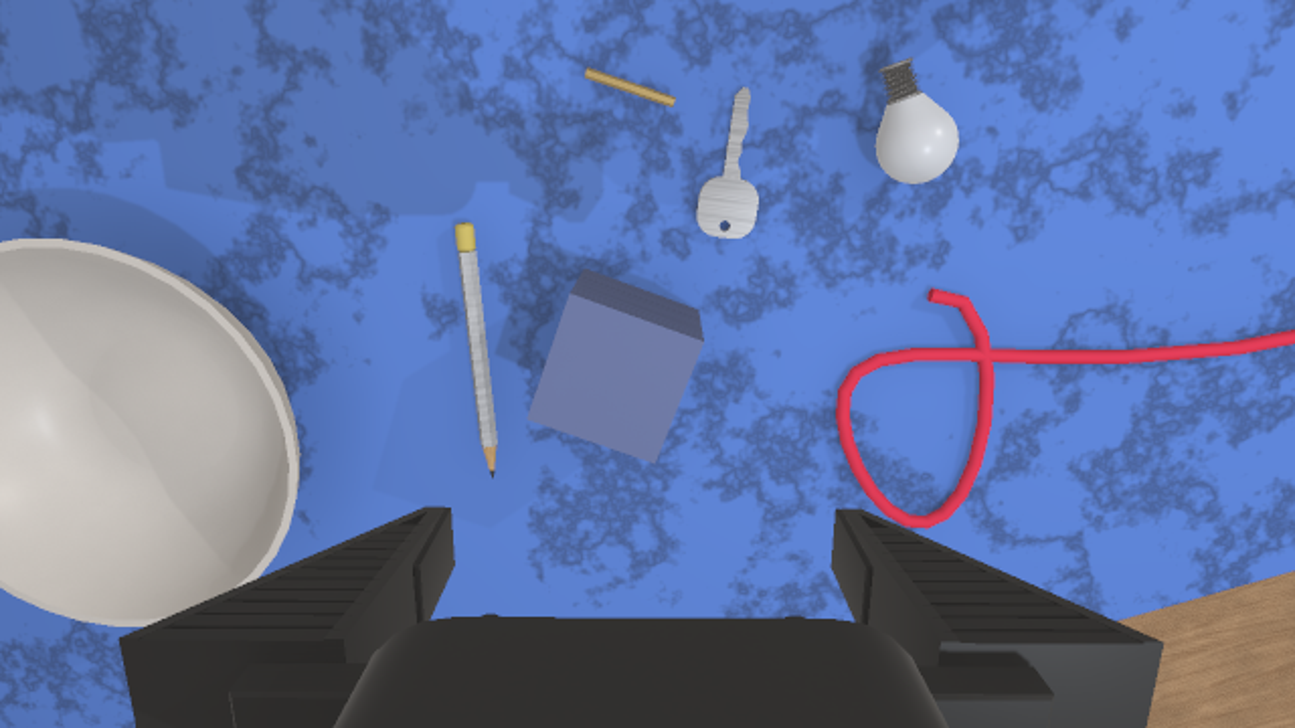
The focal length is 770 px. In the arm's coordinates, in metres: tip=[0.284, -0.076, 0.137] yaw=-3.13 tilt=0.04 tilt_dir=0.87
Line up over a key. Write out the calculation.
Key: at (729, 187)
Where the gripper would land: (654, 351)
Gap right in the picture ≈ 0.027 m
Gap up in the picture ≈ 0.051 m
Picture right, in the arm's axes = (cos(yaw), sin(yaw)) = (cos(-3.13), sin(-3.13)) = (-1.000, -0.012)
Picture up, in the arm's axes = (-sin(yaw), cos(yaw)) = (0.012, -1.000)
Move = gap right · picture right + gap up · picture up = 0.027 · (-1.000, -0.012) + 0.051 · (0.012, -1.000) = (-0.026, -0.051) m
Target = tip + move = (0.284, -0.076) + (-0.026, -0.051) = (0.258, -0.127) m
Length of the move = √((-0.026)² + (-0.051)²) = 0.057 m
Lined up before moving (within 0.02 m)? 0.057 ≥ 0.02, so no
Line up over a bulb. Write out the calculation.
Bulb: at (913, 130)
Where the gripper would land: (654, 351)
Gap right in the picture ≈ 0.085 m
Gap up in the picture ≈ 0.071 m
Picture right, in the arm's axes = (cos(yaw), sin(yaw)) = (cos(-3.13), sin(-3.13)) = (-1.000, -0.012)
Picture up, in the arm's axes = (-sin(yaw), cos(yaw)) = (0.012, -1.000)
Move = gap right · picture right + gap up · picture up = 0.085 · (-1.000, -0.012) + 0.071 · (0.012, -1.000) = (-0.084, -0.072) m
Target = tip + move = (0.284, -0.076) + (-0.084, -0.072) = (0.200, -0.148) m
Length of the move = √((-0.084)² + (-0.072)²) = 0.111 m
Lined up before moving (within 0.02 m)? 0.111 ≥ 0.02, so no
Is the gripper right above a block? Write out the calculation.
Block: at (618, 367)
Where the gripper would land: (654, 351)
Gap right in the picture ≈ -0.012 m
Gap up in the picture ≈ -0.006 m
Picture right, in the arm's axes = (cos(yaw), sin(yaw)) = (cos(-3.13), sin(-3.13)) = (-1.000, -0.012)
Picture up, in the arm's axes = (-sin(yaw), cos(yaw)) = (0.012, -1.000)
Move = gap right · picture right + gap up · picture up = -0.012 · (-1.000, -0.012) + (-0.006) · (0.012, -1.000) = (0.012, 0.006) m
Target = tip + move = (0.284, -0.076) + (0.012, 0.006) = (0.296, -0.070) m
Length of the move = √(0.012² + 0.006²) = 0.013 m
Lined up (within 0.02 m)? 0.013 < 0.02, so yes
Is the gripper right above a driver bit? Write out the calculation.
Driver bit: at (630, 87)
Where the gripper would land: (654, 351)
Gap right in the picture ≈ -0.010 m
Gap up in the picture ≈ 0.084 m
Picture right, in the arm's axes = (cos(yaw), sin(yaw)) = (cos(-3.13), sin(-3.13)) = (-1.000, -0.012)
Picture up, in the arm's axes = (-sin(yaw), cos(yaw)) = (0.012, -1.000)
Move = gap right · picture right + gap up · picture up = -0.010 · (-1.000, -0.012) + 0.084 · (0.012, -1.000) = (0.011, -0.084) m
Target = tip + move = (0.284, -0.076) + (0.011, -0.084) = (0.295, -0.160) m
Length of the move = √(0.011² + (-0.084)²) = 0.085 m
Lined up (within 0.02 m)? 0.085 ≥ 0.02, so no
